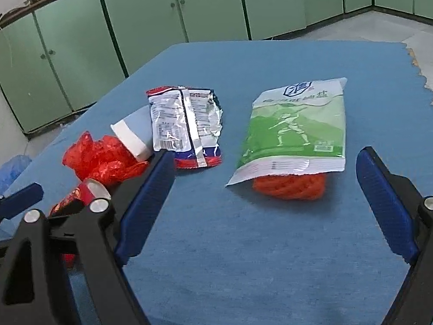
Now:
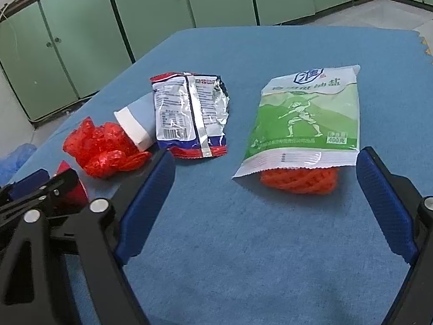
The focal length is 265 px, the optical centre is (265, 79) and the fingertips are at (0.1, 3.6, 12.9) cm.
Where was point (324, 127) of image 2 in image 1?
[312, 136]
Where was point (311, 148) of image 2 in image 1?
[299, 156]
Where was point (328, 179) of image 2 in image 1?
[317, 185]
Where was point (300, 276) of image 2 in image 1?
[292, 276]
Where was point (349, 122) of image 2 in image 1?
[335, 131]
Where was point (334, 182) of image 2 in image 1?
[323, 188]
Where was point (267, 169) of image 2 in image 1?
[259, 177]
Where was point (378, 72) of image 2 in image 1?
[365, 84]
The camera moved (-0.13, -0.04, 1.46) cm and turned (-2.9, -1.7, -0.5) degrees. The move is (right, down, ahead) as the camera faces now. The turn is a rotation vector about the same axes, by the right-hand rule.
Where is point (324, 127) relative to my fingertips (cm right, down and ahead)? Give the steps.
In image 1: (312, 136)
Lens distortion: small
Corrected for the turn = (312, 136) rotated by (2.9, 1.7, 0.5) degrees = (319, 123)
Disparity in x = 319 - 324 = -5 px, too small to triangulate
Estimated depth ≈ 20.6 cm
Right of the camera = (x - centre x) * depth / focal length = (324 - 265) * 20.6 / 265 = 4.6 cm
Down from the camera = (y - centre y) * depth / focal length = (127 - 79) * 20.6 / 265 = 3.7 cm
Offset = (right, down, depth) - fingertips = (4.6, 3.7, 20.6) - (0.1, 3.6, 12.9) = (4.5, 0.1, 7.7) cm
If I closed now, would that point be between the fingertips? no
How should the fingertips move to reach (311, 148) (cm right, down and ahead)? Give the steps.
In image 1: (299, 156)
Lens distortion: small
Corrected for the turn = (299, 156) rotated by (2.9, 1.7, 0.5) degrees = (306, 142)
Disparity in y = 142 - 148 = -6 px, too small to triangulate
Estimated depth ≈ 19.2 cm
Right of the camera ≈ 3.4 cm
Down from the camera ≈ 5.2 cm
Offset = (right, down, depth) - fingertips = (3.4, 5.2, 19.2) - (0.1, 3.6, 12.9) = (3.3, 1.6, 6.3) cm
If I closed now, would that point be between the fingertips? no
